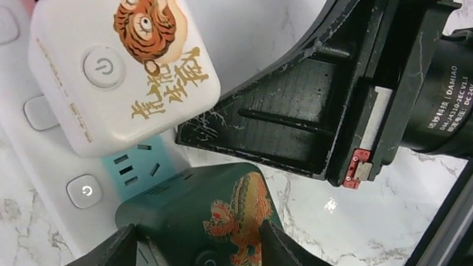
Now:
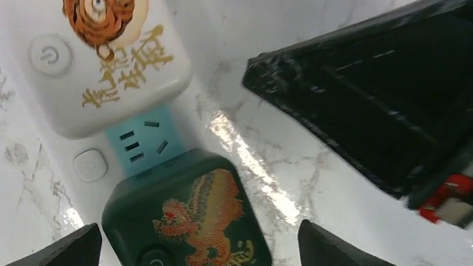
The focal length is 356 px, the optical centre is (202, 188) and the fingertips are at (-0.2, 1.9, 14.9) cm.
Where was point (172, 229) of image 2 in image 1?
[219, 229]
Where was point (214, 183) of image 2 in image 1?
[249, 184]
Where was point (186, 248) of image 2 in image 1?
[230, 247]
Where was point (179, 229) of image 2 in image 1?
[224, 229]
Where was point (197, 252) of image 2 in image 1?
[239, 251]
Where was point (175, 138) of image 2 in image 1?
[167, 160]
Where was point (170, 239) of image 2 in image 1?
[218, 239]
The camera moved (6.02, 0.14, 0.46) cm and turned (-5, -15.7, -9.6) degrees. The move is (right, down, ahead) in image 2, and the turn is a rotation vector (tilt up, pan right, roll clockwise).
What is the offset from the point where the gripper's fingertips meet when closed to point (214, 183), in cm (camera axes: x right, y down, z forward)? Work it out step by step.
In image 1: (249, 184)
Lens distortion: small
Corrected for the turn = (249, 184) rotated by (5, 15.7, 9.6) degrees = (357, 168)
Shift in x = 357 - 214 = 143 px
Pixels from centre = 357 - 202 = 155 px
Depth = (focal length × move right - pixels from centre × move ahead) / shift = (356 × 6.02 - 155 × 0.46) / 143 = (2143.12 - 71.3) / 143 = 2071.82 / 143 = 14.5 cm
Right of the camera = (x - centre x) × depth / focal length = (214 - 202) × 14.5 / 356 = 0.5 cm
Down from the camera = (y - centre y) × depth / focal length = (183 - 188) × 14.5 / 356 = -0.2 cm
Offset = (right, down, depth) - fingertips = (0.5, -0.2, 14.5) - (-0.2, 1.9, 14.9) = (0.7, -2.1, -0.4) cm
Between the fingers? maybe
